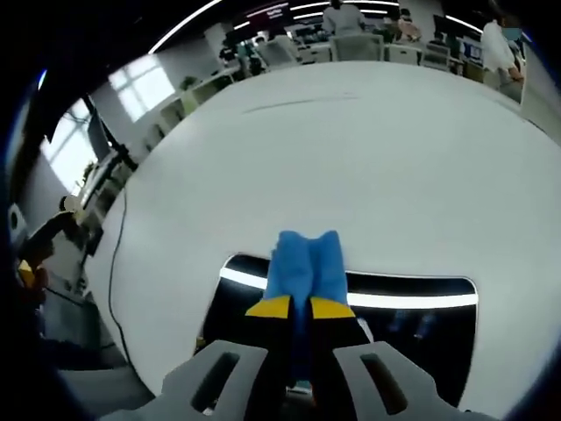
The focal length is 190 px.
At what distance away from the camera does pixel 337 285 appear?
10.6 centimetres

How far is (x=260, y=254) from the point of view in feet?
0.552

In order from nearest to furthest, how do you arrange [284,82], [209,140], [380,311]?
[380,311]
[209,140]
[284,82]

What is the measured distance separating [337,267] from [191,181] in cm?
28.5

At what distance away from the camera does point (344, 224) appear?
6.47 inches

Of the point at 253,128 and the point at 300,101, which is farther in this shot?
the point at 300,101

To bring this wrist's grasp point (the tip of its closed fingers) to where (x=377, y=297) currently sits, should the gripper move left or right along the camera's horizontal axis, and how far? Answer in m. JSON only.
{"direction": "right", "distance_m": 0.052}

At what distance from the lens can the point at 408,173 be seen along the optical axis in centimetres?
17.9

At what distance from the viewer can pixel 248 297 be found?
0.142 m

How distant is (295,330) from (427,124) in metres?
0.351

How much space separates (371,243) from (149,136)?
16.700 feet

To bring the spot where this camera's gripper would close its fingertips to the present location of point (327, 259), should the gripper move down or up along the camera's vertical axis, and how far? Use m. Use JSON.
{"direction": "up", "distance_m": 0.027}

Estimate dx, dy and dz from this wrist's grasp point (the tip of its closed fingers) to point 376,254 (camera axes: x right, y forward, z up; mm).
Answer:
(60, 12, 22)

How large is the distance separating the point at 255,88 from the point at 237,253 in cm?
73.7

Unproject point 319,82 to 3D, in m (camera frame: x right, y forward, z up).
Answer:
(0.090, 0.467, 0.413)

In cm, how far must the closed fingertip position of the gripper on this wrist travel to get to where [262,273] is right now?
4.4

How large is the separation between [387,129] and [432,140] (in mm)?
76

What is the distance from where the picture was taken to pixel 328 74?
535 mm

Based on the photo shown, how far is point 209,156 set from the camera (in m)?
0.326

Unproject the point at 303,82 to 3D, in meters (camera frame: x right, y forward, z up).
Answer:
(0.044, 0.510, 0.452)

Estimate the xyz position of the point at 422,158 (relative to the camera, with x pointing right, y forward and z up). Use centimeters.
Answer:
(16.9, 18.6, 7.3)

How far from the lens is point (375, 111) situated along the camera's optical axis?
0.279 metres

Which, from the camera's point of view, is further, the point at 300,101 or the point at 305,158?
the point at 300,101

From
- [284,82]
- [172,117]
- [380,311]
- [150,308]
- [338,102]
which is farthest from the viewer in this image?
[172,117]

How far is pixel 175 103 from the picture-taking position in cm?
312.5

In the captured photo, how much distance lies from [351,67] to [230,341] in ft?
2.909
